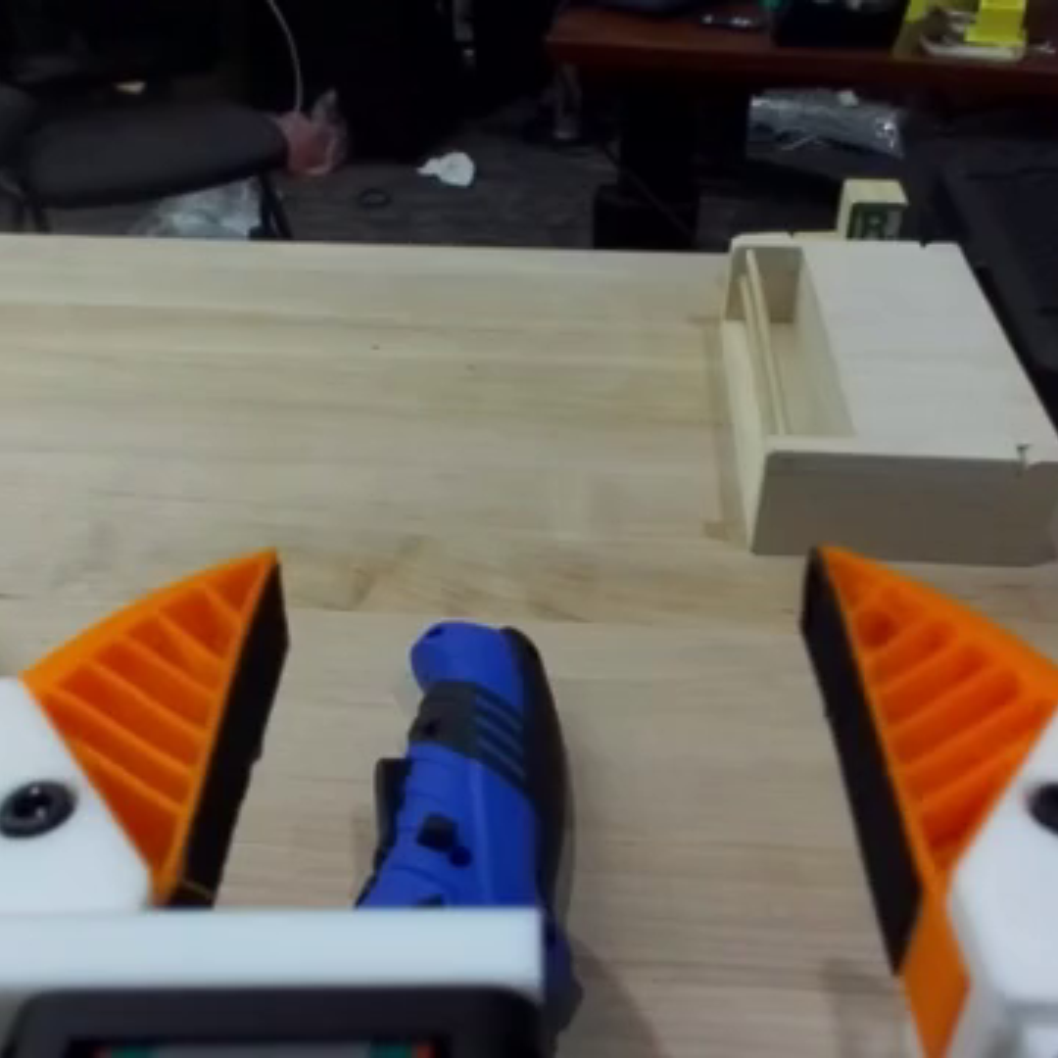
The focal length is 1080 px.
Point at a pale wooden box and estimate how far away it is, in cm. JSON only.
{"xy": [900, 454], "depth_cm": 39.9}
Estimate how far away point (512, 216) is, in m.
2.843
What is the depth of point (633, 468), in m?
0.475
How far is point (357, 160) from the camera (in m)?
3.139
